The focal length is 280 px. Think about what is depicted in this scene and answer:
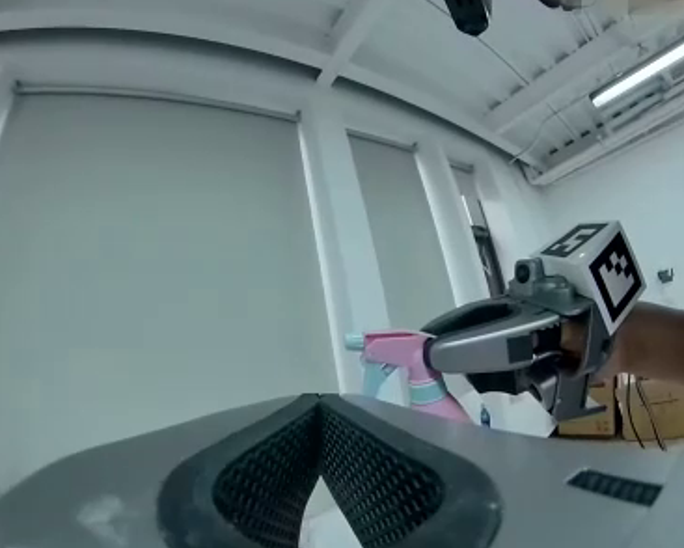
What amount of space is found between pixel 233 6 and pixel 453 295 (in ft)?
6.81

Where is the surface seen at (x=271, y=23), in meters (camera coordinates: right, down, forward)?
(-0.325, -1.259, 1.086)

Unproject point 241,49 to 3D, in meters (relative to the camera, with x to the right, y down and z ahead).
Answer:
(-0.503, -1.183, 1.167)

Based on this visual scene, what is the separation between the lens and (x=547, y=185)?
2.94m

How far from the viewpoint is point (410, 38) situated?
1342 mm

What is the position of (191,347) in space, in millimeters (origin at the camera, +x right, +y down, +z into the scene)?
(-554, 281, 943)

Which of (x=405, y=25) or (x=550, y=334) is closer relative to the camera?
(x=550, y=334)

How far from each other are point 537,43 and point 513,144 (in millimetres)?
1073

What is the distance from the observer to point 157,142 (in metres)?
1.02

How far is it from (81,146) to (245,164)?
74.9cm

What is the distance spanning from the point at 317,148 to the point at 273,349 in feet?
3.25

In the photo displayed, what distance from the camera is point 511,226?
225.3cm

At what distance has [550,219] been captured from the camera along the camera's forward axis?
2.96m

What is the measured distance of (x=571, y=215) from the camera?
2.77m

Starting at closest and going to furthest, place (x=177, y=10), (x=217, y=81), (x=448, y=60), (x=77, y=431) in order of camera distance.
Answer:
(x=77, y=431), (x=177, y=10), (x=217, y=81), (x=448, y=60)

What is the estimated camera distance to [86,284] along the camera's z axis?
776 mm

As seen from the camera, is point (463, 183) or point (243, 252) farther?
point (463, 183)

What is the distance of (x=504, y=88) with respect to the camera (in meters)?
1.83

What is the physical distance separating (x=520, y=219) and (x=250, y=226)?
2.42 m

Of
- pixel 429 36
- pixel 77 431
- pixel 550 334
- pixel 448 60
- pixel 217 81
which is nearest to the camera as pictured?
pixel 550 334

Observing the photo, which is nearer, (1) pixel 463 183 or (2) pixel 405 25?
(2) pixel 405 25

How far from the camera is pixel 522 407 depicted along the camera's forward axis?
178.0 cm

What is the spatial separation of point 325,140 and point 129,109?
0.97m
